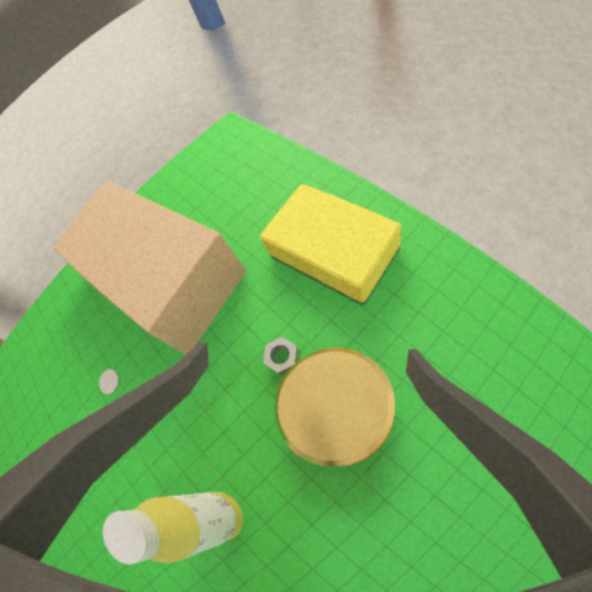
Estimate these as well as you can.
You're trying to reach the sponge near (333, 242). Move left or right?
right

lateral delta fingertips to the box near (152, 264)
left: 13.1 cm

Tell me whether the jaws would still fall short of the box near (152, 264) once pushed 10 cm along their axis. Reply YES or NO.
YES

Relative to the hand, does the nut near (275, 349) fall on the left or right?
left

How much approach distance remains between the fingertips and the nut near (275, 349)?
13.9 cm

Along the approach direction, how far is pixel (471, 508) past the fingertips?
4.2 cm

